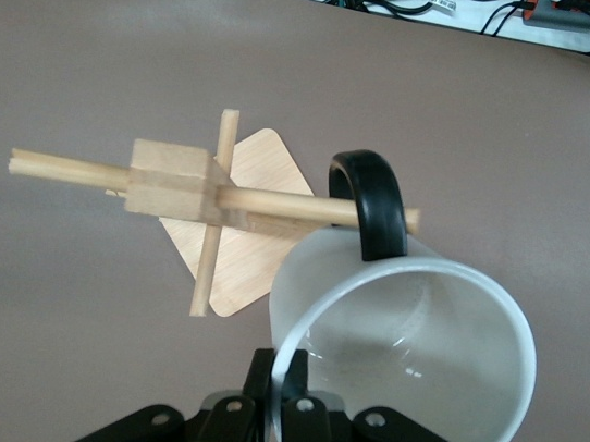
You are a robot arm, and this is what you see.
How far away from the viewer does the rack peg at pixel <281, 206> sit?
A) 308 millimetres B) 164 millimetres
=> B
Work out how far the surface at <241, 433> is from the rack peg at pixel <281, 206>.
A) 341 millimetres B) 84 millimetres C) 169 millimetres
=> B
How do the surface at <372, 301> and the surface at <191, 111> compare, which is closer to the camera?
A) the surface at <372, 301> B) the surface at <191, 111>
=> A
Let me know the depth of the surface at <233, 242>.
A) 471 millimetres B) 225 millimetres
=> A
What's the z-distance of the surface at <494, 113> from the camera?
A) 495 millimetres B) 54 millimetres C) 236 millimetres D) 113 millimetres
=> A
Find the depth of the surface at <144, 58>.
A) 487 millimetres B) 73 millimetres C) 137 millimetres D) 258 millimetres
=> A
